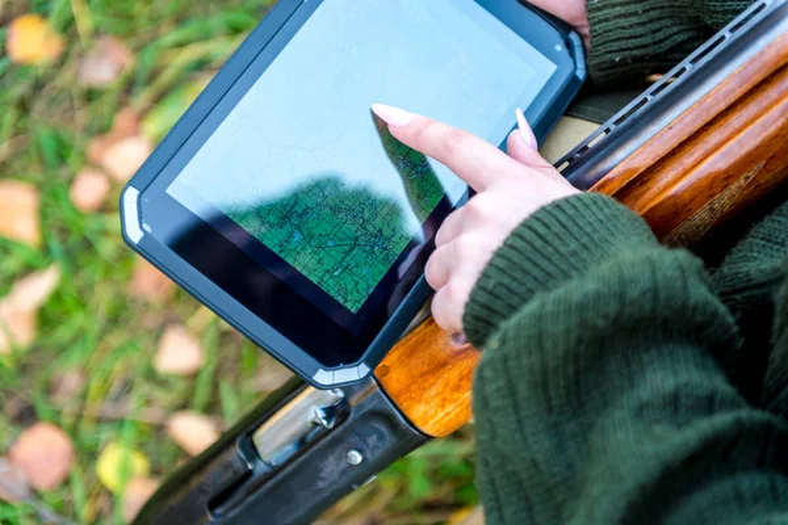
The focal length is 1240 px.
Prompt: How do the ribbed cuff at column 550, row 256 and the fallen leaf at column 43, row 456 compare, which is closer to the camera?
Response: The ribbed cuff

Prompt: How do the spot at pixel column 36, row 382 and the spot at pixel column 674, row 180 compare, which is closer to the camera?
Response: The spot at pixel column 674, row 180

Prompt: How do the spot at pixel column 388, row 395 and the spot at pixel column 158, row 95 compare, which is closer to the camera?
Response: The spot at pixel column 388, row 395

Prompt: Tell me the distance between the ribbed cuff at column 550, row 256 and the fallen leaf at column 43, row 456.
Response: About 19.6 in

Prompt: What's the length of the vector from the spot at pixel column 388, row 395 to the spot at pixel column 36, row 382?
Response: About 13.9 in

Prompt: What's the straight distance from the spot at pixel column 674, row 180 over to the spot at pixel column 158, row 95?
Response: About 18.7 in

